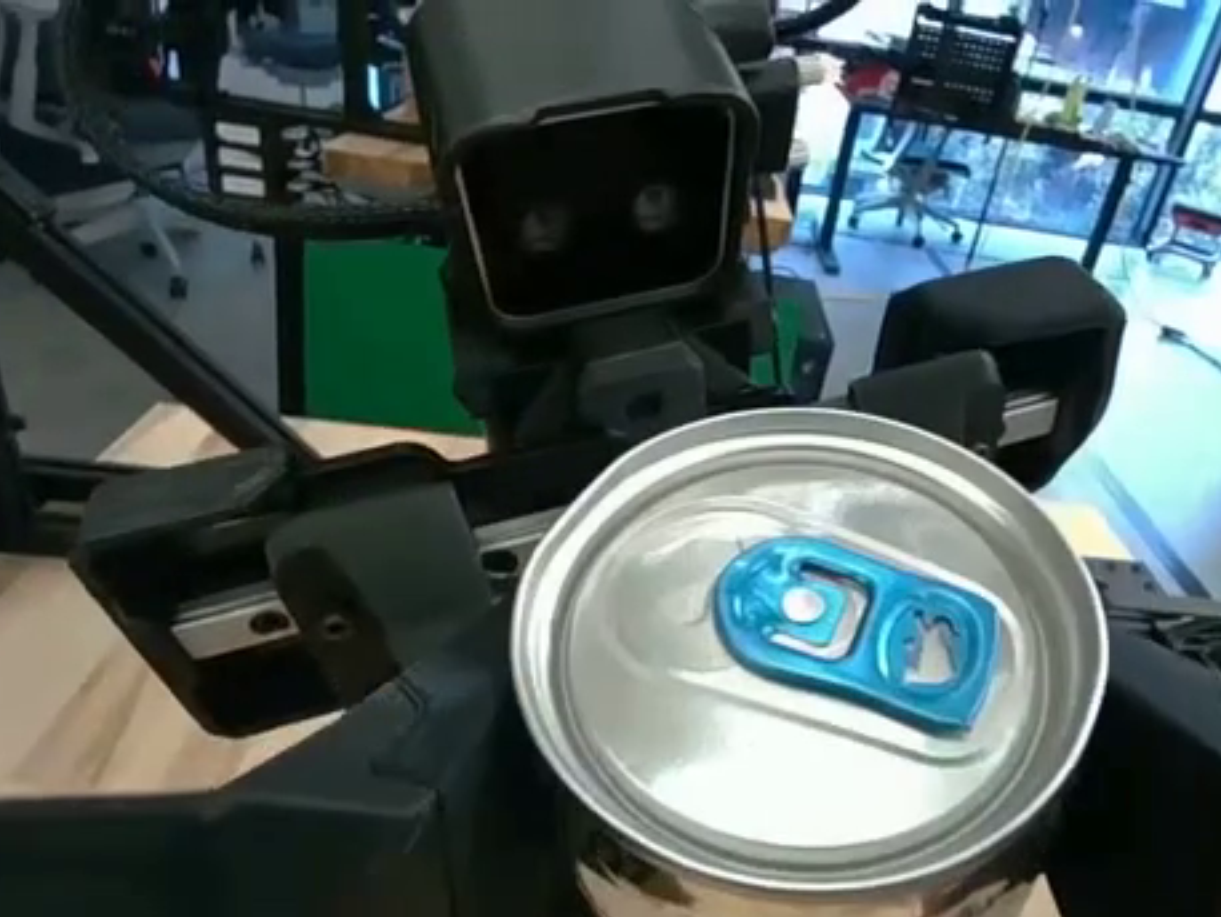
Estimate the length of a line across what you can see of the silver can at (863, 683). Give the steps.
Physical size ≈ 5.0 cm
Endpoints: (515, 683), (1102, 683)
Size in the image = 1102 − 515 = 587 px
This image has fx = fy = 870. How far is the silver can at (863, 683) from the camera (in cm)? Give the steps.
Distance from the camera = focal length × physical size / size in the image = 870 × 5.0 / 587 = 7.4 cm
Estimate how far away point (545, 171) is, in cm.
13.5
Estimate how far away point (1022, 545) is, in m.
0.08
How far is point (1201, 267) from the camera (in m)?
4.45
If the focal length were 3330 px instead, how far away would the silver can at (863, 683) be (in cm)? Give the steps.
Distance from the camera = focal length × physical size / size in the image = 3330 × 5.0 / 587 = 28.4 cm
